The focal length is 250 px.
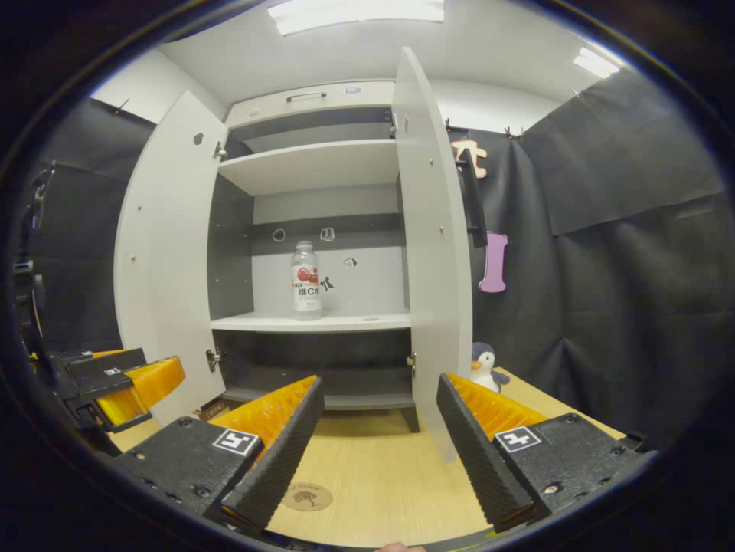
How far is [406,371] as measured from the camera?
70.2 centimetres

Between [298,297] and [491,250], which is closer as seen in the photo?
[298,297]

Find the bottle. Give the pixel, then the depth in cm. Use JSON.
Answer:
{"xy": [306, 281], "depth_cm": 56.5}

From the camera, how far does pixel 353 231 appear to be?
797 mm

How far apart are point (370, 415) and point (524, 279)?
912mm

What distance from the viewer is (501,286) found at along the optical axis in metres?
0.987

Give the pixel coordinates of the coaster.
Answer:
(306, 496)

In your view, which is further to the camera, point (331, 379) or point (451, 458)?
point (331, 379)

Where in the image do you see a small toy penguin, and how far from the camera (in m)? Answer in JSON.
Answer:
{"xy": [487, 367], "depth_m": 0.586}

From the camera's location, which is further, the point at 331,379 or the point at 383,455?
the point at 331,379

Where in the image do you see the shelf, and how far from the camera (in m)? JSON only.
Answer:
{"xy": [358, 322], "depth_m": 0.494}

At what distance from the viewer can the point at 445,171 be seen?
0.244m

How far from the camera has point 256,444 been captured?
0.062 meters

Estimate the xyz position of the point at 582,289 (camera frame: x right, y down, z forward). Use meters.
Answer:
(0.941, 0.058, 0.767)

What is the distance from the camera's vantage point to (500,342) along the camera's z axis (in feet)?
3.232

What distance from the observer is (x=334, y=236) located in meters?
0.796

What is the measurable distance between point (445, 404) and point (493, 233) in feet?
3.499

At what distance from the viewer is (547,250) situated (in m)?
0.929

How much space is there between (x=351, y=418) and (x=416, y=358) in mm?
356

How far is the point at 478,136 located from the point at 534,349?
4.199ft

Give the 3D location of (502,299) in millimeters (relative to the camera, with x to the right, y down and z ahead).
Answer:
(612, 117, 986)
